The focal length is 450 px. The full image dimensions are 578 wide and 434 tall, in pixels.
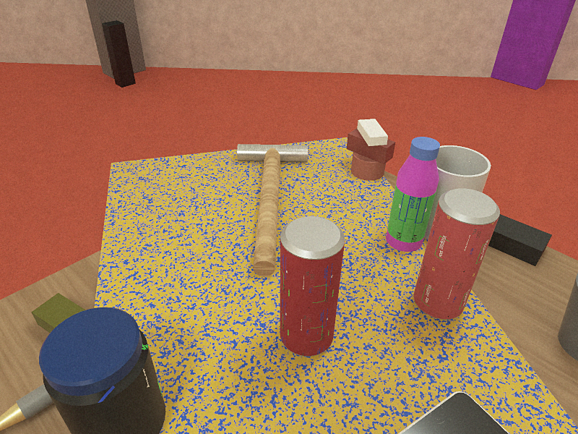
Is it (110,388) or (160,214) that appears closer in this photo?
(110,388)

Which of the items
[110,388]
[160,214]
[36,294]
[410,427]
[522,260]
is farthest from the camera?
[160,214]

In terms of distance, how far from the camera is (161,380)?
0.407m

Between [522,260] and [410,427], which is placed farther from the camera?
[522,260]

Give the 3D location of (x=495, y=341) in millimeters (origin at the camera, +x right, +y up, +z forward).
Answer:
(205, -124, 447)

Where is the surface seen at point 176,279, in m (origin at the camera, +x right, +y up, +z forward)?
(-0.127, -0.071, 0.508)

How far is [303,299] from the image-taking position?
377 millimetres

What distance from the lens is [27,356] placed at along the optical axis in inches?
16.88

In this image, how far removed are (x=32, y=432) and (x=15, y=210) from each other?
189.0 cm

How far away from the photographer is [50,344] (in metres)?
0.307

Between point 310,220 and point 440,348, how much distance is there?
0.191 m

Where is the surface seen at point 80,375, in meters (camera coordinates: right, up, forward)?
(-0.134, -0.102, 0.289)

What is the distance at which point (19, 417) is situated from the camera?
36.6cm

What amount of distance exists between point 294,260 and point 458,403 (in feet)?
0.627

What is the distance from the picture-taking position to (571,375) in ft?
1.380

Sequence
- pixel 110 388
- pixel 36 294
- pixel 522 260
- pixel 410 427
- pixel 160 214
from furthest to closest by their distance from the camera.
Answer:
pixel 160 214 → pixel 522 260 → pixel 36 294 → pixel 410 427 → pixel 110 388

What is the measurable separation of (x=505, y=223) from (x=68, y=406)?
50.8 centimetres

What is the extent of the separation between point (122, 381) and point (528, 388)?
34.8cm

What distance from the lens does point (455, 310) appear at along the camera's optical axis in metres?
0.456

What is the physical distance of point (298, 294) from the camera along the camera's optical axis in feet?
1.236

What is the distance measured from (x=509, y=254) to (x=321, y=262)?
0.317 meters

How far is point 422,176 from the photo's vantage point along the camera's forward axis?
489mm
